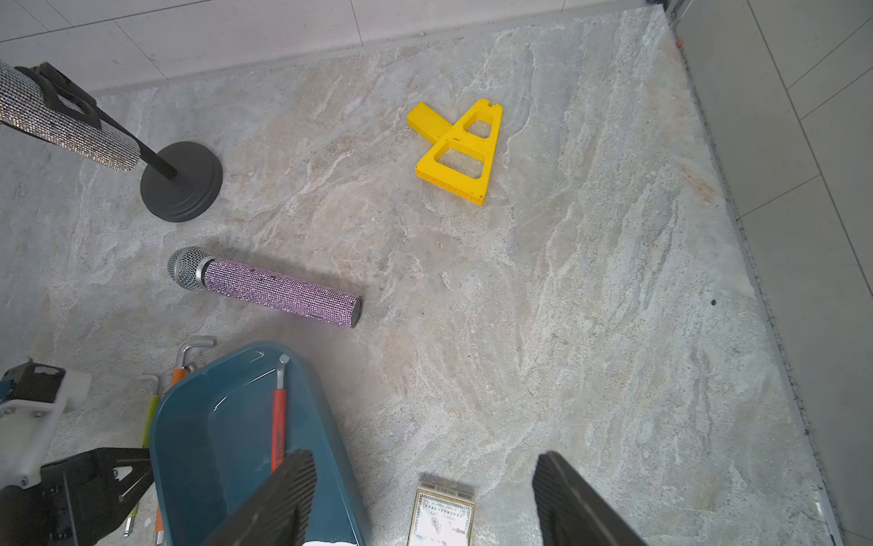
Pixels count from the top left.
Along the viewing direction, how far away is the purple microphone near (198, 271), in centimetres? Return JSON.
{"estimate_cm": 39.8}
